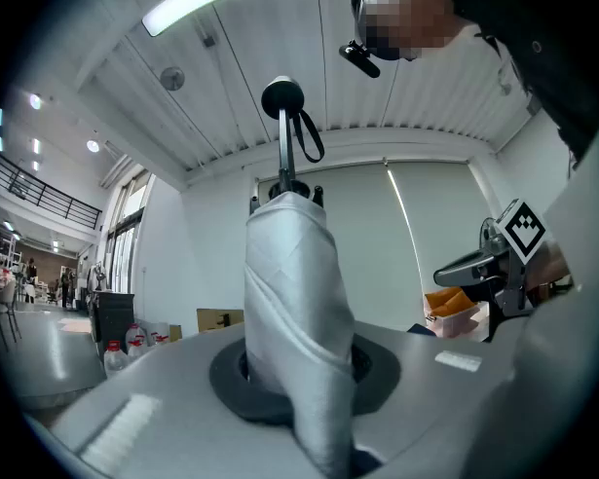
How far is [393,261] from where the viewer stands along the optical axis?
1411 mm

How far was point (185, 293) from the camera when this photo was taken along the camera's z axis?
4.626 ft

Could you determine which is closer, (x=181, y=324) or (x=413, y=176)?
(x=181, y=324)

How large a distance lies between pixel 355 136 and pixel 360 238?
4.273ft

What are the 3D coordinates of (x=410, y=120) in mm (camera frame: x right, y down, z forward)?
(1486, -1622, 1359)

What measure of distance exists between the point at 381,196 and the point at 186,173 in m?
2.749

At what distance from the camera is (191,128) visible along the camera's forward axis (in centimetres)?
124.0

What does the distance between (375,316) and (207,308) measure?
5.706 feet

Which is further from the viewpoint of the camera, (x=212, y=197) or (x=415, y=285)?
(x=212, y=197)

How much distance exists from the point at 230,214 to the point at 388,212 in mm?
1842

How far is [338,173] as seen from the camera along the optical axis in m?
1.773

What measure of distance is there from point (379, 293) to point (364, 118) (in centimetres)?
207.3

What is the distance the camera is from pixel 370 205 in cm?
160.8

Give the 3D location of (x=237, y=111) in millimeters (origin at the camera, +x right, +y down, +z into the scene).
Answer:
(-667, -1362, 1204)

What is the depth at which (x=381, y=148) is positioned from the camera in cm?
162.6

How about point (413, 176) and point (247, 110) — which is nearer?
point (247, 110)

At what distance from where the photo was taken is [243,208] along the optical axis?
1.590 meters

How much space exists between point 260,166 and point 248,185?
12.04 inches

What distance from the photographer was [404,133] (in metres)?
1.513

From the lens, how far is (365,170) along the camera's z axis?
1.740 m

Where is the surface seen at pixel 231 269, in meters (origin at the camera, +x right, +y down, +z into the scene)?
(-0.697, 0.303, 1.411)
